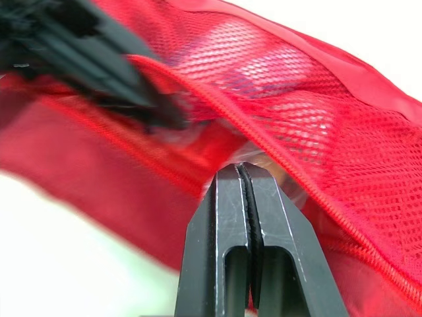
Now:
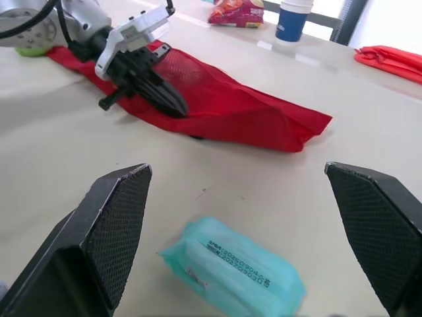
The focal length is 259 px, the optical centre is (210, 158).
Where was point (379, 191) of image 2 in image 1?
on the gripper
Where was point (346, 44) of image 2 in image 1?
out of view
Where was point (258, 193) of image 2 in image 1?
out of view
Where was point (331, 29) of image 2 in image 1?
out of view
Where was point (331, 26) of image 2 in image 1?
out of view
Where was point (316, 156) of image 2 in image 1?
out of view
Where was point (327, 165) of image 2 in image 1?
on the gripper
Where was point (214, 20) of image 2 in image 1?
out of view
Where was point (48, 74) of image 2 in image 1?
out of view
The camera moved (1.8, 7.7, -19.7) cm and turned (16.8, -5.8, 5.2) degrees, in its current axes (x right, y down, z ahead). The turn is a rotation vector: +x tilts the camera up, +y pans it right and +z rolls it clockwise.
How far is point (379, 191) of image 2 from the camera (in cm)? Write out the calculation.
In image 1: it moves with the camera, so can't triangulate
Depth by eye: about 7.1 cm
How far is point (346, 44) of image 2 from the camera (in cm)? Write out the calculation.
In image 1: out of view, so can't triangulate
Depth by eye: about 79.3 cm
